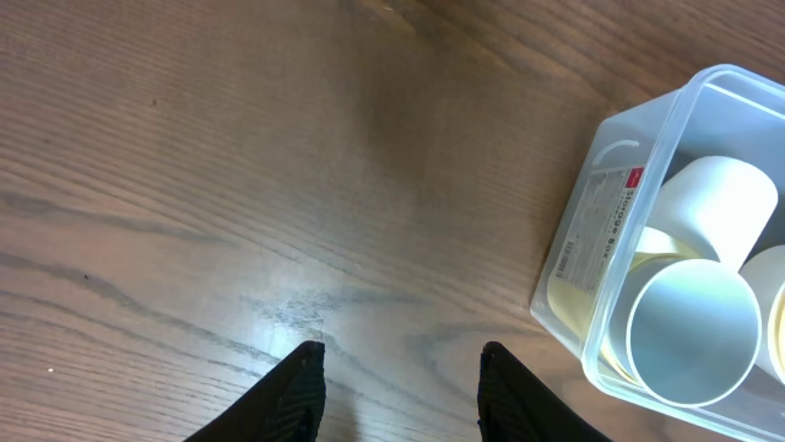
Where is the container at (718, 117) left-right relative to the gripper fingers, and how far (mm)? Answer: right 190
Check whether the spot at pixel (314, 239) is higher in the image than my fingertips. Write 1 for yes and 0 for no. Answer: 1
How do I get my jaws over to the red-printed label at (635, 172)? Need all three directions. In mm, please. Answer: right 133 / up 2 / forward 137
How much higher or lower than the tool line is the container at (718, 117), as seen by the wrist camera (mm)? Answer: up 27
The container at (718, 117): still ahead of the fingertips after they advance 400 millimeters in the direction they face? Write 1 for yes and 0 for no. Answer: 0
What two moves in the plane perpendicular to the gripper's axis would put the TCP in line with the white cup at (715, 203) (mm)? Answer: right 193 / down 21
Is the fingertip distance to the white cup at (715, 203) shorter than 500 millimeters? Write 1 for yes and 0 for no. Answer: 1
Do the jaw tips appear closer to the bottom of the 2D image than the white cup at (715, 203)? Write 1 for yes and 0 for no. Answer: 1
